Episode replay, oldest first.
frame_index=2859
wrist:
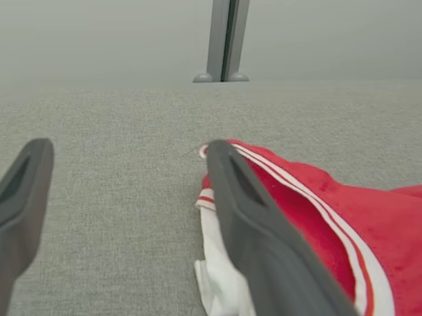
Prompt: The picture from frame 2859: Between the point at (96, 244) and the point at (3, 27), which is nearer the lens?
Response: The point at (96, 244) is the nearer one.

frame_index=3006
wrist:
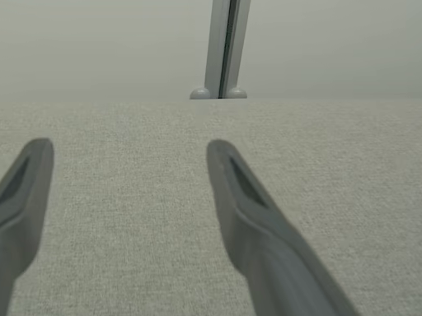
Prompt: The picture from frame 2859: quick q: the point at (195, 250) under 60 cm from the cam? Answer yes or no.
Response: yes

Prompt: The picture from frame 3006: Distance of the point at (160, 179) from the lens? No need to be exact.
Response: Approximately 32 cm.

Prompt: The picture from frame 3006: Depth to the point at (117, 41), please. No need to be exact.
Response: Close to 71 cm.

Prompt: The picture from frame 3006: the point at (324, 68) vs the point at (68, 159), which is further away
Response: It would be the point at (324, 68).

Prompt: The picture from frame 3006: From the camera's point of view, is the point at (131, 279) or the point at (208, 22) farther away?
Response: The point at (208, 22) sits farther back.

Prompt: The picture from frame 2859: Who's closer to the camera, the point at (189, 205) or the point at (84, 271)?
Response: The point at (84, 271) is in front.

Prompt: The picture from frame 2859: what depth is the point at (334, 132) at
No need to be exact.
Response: It's roughly 39 cm from the lens.

